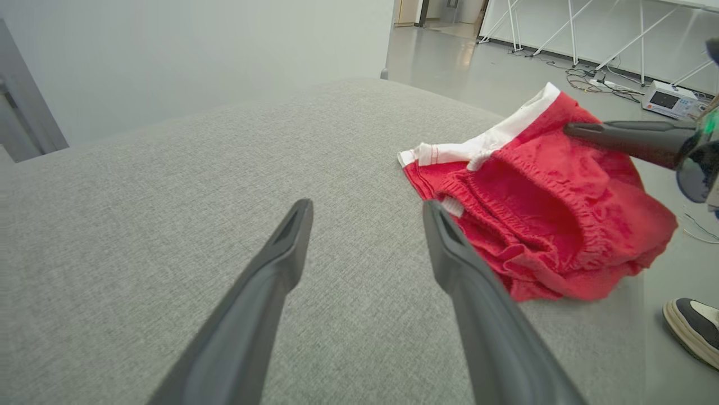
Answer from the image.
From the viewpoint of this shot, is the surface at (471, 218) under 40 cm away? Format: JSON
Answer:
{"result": true}
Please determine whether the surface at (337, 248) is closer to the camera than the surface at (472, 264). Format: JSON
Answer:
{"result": false}
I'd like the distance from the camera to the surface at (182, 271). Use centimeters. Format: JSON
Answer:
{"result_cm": 14.7}
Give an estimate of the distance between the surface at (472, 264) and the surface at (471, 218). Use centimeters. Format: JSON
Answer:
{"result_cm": 13.1}
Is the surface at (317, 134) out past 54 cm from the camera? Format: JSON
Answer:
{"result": false}
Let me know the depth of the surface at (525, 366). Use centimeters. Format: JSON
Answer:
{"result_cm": 5.5}
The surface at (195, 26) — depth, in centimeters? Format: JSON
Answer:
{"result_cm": 51.9}
